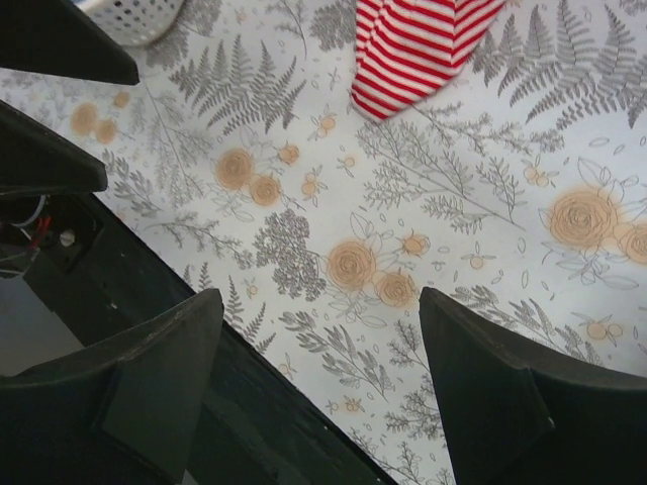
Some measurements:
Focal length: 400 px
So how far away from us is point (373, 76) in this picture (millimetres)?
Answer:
322
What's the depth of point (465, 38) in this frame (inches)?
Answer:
12.1
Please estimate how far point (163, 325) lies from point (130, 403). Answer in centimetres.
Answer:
2.6
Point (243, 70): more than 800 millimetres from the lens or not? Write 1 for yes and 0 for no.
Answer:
0
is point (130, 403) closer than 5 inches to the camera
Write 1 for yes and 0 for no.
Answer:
1
